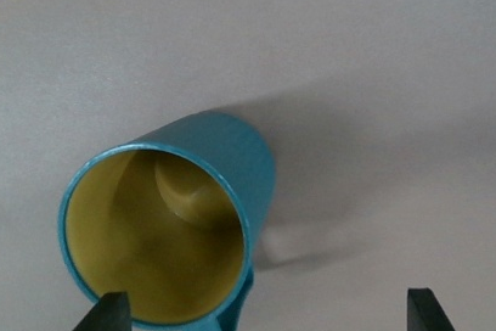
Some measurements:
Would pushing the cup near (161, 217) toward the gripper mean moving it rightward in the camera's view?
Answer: yes
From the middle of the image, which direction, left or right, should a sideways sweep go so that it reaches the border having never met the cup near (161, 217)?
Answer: right
